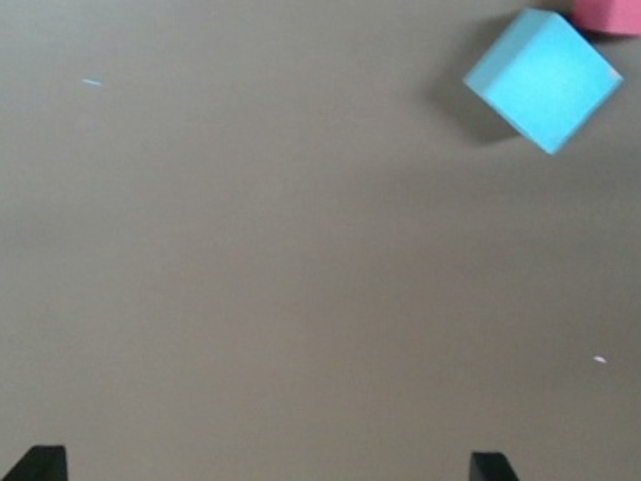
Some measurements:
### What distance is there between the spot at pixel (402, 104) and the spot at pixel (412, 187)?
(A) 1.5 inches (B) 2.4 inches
B

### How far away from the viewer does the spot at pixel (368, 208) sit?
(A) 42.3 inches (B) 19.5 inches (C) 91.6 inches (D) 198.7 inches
B

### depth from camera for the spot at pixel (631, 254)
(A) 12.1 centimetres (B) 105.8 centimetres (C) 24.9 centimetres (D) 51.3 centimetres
D

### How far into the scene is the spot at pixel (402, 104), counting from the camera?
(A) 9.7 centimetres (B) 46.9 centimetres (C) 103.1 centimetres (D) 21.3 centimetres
B

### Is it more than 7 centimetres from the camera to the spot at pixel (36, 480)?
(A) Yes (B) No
A

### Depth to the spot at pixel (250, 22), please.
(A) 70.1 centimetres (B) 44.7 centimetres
B

